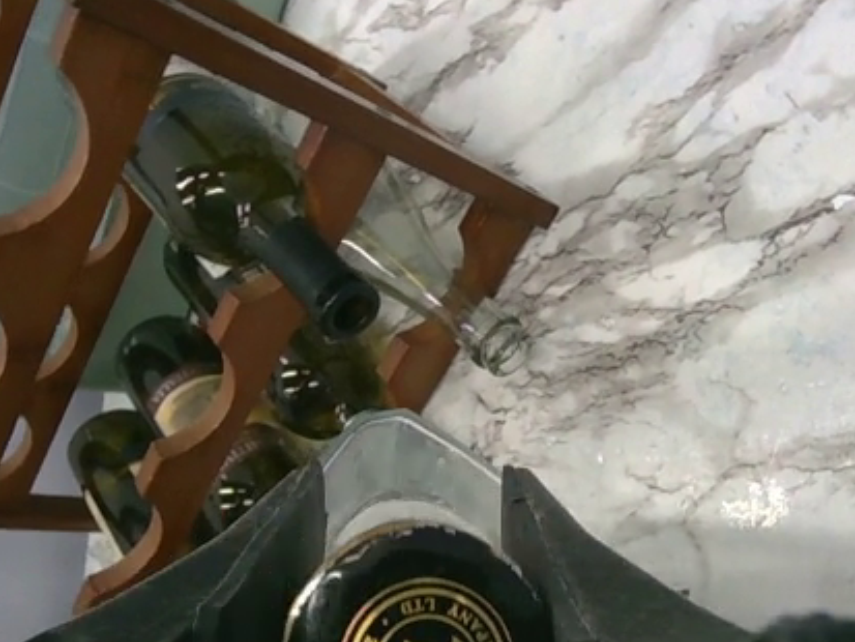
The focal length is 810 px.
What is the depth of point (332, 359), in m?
0.498
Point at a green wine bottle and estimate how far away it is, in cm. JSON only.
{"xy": [214, 172], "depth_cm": 38.3}
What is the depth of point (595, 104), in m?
0.448
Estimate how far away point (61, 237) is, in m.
0.322
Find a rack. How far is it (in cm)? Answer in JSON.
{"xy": [135, 13], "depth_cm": 28.4}
